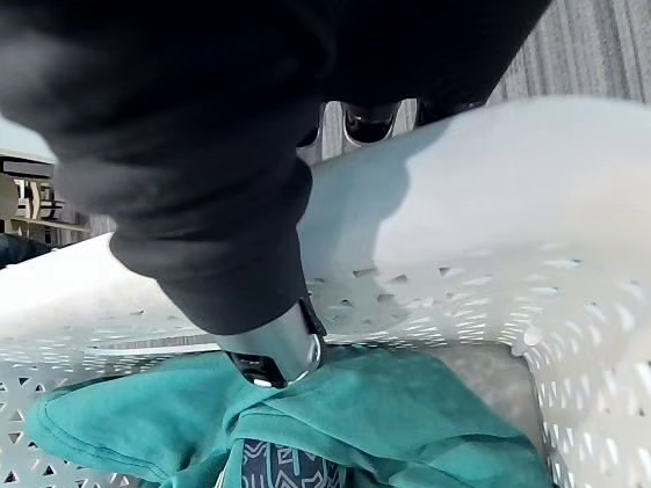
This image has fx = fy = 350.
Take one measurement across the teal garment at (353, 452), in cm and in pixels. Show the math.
Actual span ≈ 25.2 cm
Edge pixels: (50, 452), (535, 452)
Apparent span = 535 − 50 = 485 px
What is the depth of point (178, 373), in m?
0.179
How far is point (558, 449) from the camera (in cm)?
15.0
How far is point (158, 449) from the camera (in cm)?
18.8
